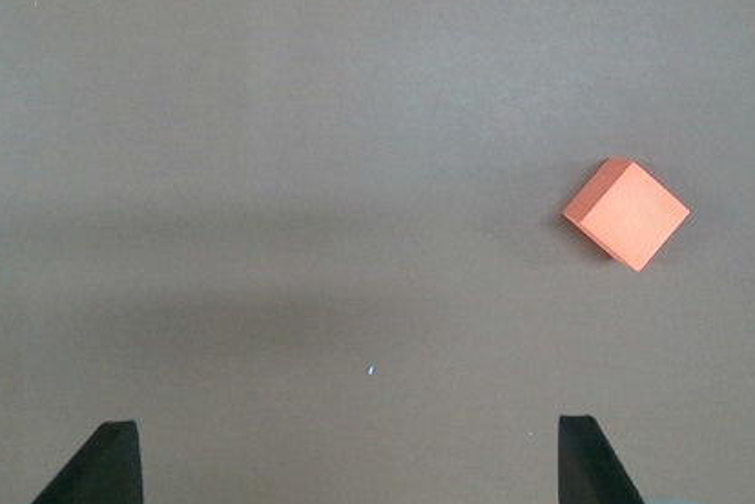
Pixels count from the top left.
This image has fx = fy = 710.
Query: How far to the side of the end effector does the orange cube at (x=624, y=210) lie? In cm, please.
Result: 18.5 cm right
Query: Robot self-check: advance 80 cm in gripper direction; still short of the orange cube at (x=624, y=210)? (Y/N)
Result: N
